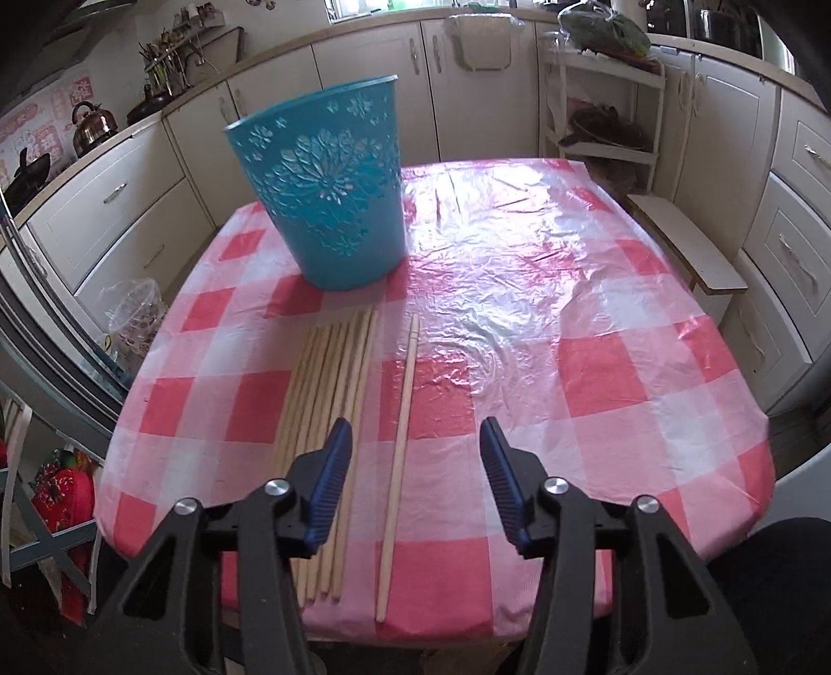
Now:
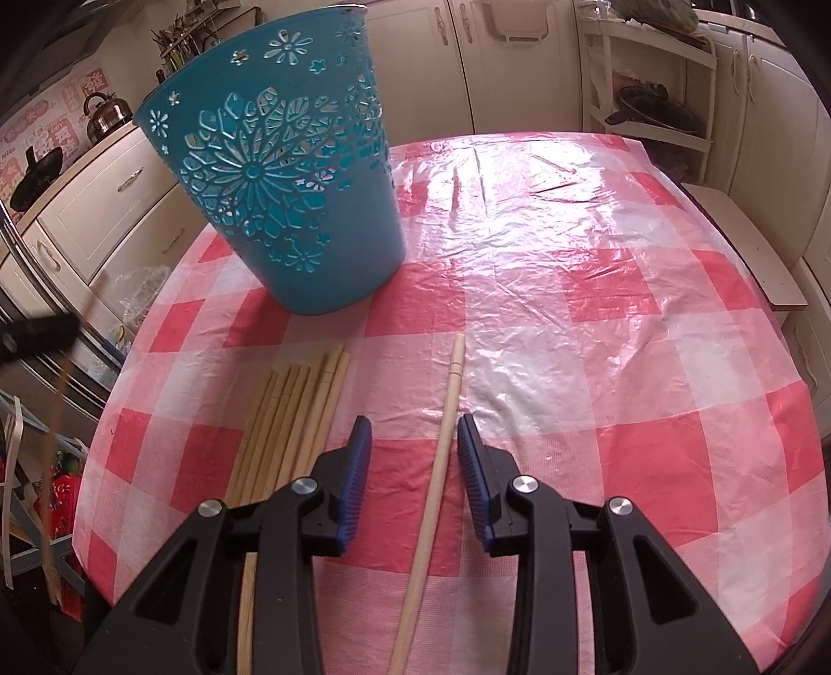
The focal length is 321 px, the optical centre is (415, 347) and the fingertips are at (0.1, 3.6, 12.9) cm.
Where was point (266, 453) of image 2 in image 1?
[320, 380]
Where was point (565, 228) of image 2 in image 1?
[519, 230]
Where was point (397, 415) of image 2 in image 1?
[417, 344]
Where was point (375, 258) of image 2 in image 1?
[391, 250]
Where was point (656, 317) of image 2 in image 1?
[583, 281]
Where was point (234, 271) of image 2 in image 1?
[261, 265]
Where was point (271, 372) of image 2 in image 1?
[317, 328]
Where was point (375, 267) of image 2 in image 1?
[390, 256]
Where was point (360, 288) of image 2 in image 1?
[378, 271]
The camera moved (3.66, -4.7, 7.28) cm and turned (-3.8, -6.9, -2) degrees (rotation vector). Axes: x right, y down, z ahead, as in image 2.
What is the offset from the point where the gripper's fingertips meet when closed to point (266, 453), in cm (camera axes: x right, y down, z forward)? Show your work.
Match in image 1: (320, 380)
Lens distortion: too large to triangulate
Estimated depth ≈ 14.2 cm
Right of the camera ≈ -7.5 cm
Down from the camera ≈ 5.3 cm
Offset = (right, down, depth) - fingertips = (-7.5, 5.3, 14.2) - (0.1, 3.6, 12.9) = (-7.6, 1.7, 1.3) cm
Between the fingers? no
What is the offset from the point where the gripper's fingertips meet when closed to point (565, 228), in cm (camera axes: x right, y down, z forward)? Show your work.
Match in image 1: (519, 230)
Lens distortion: noticeable, but triangulation still works here
With the camera's turn undone = (519, 230) rotated by (3.8, 6.9, 2) degrees = (572, 203)
Parallax in y = 203 - 228 = -25 px
Pixels from centre = 203 - 347 = -144 px
Depth = (focal length * move down - pixels from centre * move ahead) / parallax = (321 * (-4.7) - (-144) * 7.28) / (-25) = (-1508.7 - (-1048.32)) / (-25) = -460.38 / (-25) = 18.4 cm
Right of the camera ≈ 9.9 cm
Down from the camera ≈ -7.8 cm
Offset = (right, down, depth) - fingertips = (9.9, -7.8, 18.4) - (0.1, 3.6, 12.9) = (9.8, -11.4, 5.5) cm
Between the fingers? no
